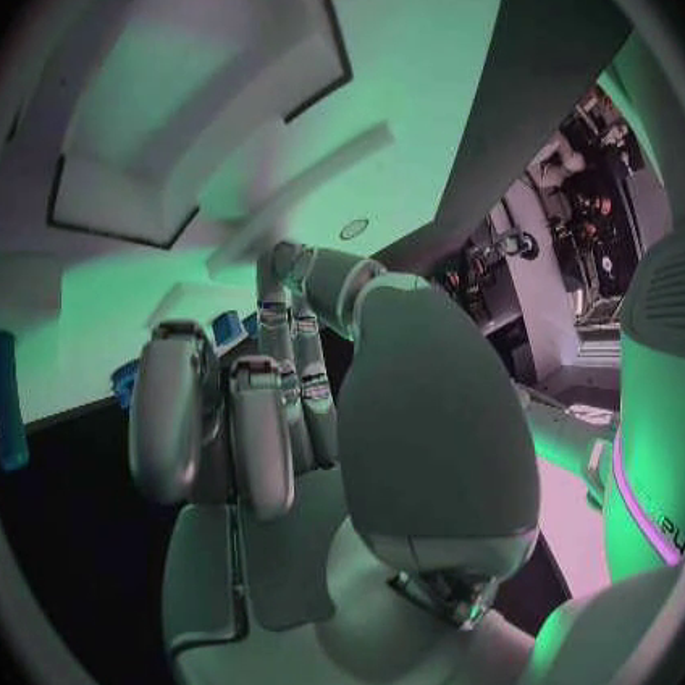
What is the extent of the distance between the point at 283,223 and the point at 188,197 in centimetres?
5.9

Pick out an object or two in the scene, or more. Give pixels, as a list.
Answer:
- blue cylinder (2,403)

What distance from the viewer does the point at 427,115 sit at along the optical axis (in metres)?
0.07

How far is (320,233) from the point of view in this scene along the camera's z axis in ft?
0.43

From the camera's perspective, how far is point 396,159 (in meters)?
0.10

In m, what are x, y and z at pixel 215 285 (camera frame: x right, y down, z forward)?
(-0.082, -0.029, 0.124)

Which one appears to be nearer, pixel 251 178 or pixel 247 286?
pixel 251 178

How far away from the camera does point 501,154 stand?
0.13 meters

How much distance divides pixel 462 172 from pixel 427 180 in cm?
4.7

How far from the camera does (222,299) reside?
14.2 centimetres

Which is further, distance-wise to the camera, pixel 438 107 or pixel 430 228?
pixel 430 228

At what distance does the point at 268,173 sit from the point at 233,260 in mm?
49

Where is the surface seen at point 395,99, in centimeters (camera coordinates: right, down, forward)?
(2.0, -7.7, 6.3)

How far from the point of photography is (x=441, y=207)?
0.657 ft

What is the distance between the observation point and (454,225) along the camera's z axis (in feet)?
0.94

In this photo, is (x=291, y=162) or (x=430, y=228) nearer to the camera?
(x=291, y=162)

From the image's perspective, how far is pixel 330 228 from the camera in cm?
13.1

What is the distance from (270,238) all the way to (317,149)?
0.05 metres
